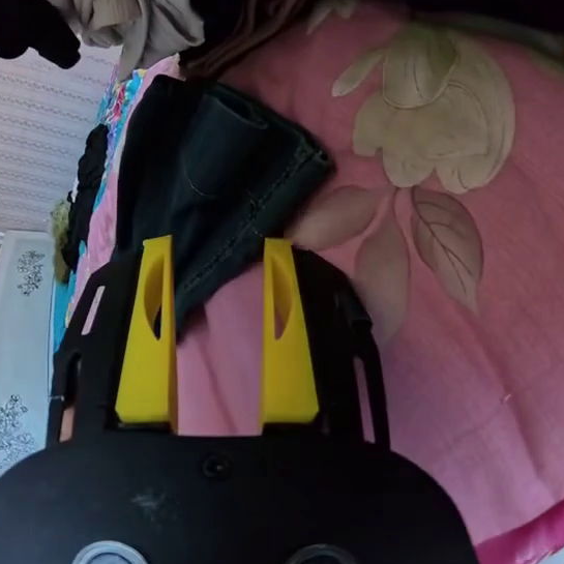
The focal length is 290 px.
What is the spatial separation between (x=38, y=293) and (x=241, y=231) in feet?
6.626

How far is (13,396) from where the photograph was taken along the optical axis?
3.401 feet

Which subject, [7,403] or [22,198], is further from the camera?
[22,198]

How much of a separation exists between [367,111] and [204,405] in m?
0.228

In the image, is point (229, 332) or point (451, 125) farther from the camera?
point (229, 332)

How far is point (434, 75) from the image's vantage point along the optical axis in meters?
0.104

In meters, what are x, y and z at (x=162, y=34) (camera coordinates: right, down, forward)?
(-0.093, -0.211, 0.174)

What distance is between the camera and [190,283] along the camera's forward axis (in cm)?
20.3

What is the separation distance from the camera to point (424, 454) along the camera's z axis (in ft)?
0.353

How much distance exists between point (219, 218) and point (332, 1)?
0.582 feet

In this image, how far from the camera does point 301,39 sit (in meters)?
0.165

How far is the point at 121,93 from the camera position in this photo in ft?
2.509

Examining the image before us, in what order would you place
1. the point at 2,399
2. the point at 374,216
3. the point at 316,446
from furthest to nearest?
the point at 2,399 > the point at 374,216 > the point at 316,446

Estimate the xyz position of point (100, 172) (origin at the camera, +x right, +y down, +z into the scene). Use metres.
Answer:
(-0.606, -0.364, 0.800)

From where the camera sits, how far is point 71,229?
100.1 centimetres

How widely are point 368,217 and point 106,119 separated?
131.1 cm

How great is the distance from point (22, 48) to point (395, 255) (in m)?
0.312

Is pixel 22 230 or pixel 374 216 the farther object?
pixel 22 230

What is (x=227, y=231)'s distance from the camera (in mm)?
182

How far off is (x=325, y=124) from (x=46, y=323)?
76.77 inches

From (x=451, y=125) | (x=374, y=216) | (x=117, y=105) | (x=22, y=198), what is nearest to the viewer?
(x=451, y=125)

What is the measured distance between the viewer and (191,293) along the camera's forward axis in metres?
0.205

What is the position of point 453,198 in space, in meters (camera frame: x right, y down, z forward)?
(0.072, -0.031, 0.107)
